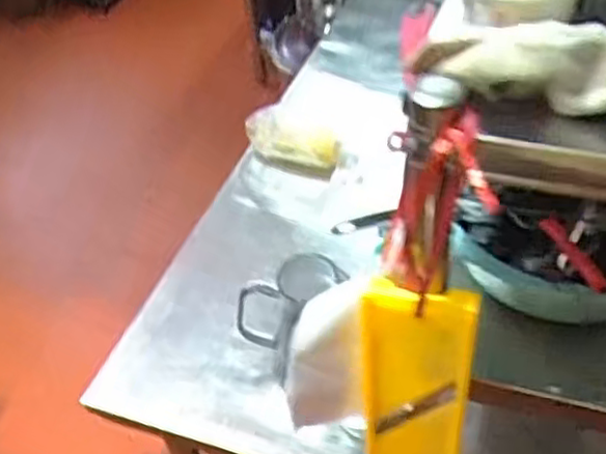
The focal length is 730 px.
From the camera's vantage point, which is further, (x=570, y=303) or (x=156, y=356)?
(x=156, y=356)

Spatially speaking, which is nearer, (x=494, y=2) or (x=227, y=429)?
(x=494, y=2)

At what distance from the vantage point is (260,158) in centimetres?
145.3

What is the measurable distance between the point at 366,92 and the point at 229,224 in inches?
24.43

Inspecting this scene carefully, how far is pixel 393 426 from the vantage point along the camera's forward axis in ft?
2.450

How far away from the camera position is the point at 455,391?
0.694 meters

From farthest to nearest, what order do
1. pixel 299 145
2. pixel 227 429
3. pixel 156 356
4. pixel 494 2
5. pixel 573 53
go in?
pixel 299 145
pixel 156 356
pixel 227 429
pixel 494 2
pixel 573 53

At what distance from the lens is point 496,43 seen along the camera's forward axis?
0.533m

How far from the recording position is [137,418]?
104.5cm

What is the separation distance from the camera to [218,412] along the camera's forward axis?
3.392 feet

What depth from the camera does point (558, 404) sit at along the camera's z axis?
68.5 centimetres

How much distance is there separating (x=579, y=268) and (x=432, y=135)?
0.906 ft

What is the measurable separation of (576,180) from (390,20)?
161.9 centimetres

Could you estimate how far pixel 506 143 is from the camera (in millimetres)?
503

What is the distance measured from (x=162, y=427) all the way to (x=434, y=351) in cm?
51.8

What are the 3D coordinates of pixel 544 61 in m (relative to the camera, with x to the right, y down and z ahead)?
(0.165, -0.113, 0.500)

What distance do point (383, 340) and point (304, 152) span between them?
0.765 m

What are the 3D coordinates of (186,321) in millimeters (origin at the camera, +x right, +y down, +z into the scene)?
(-183, 149, 1151)

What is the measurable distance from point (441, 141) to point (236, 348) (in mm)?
686

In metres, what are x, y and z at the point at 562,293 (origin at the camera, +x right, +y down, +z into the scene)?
(0.240, 0.062, 0.668)

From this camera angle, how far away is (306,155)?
1.386m

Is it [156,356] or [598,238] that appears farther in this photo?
[156,356]

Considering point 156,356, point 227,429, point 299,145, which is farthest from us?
point 299,145
